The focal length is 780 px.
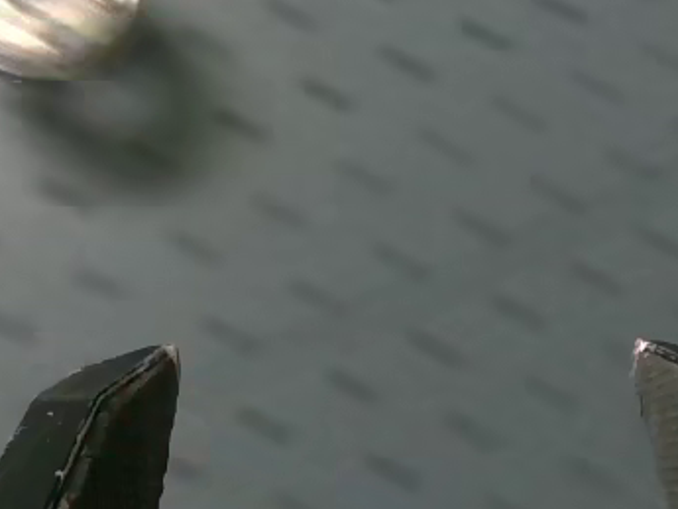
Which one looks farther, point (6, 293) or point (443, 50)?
point (443, 50)

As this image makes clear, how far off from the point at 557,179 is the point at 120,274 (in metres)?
0.132

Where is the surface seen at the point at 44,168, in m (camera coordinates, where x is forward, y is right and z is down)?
(0.215, -0.082, -0.024)

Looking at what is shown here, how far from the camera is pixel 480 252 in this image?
23.0 centimetres

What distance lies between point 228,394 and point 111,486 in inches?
5.42

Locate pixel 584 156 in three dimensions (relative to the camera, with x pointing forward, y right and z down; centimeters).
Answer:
(24.2, 7.6, -3.0)

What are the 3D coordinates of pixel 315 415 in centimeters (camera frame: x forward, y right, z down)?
(21.3, -0.7, 4.5)

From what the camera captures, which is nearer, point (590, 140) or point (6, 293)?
point (6, 293)

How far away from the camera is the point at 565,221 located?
9.31 inches

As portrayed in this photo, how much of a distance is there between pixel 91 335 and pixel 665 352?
15.6 cm

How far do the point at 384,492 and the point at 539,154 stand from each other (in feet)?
0.367

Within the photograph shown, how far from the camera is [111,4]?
0.673 ft

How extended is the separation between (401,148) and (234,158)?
0.162 ft

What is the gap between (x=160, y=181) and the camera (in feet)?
0.720

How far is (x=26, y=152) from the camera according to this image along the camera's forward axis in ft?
0.706

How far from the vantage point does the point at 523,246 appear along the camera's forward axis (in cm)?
23.3

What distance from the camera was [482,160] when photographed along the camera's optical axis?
0.775 ft

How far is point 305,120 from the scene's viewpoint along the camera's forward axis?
0.230 m

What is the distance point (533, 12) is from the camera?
0.816ft
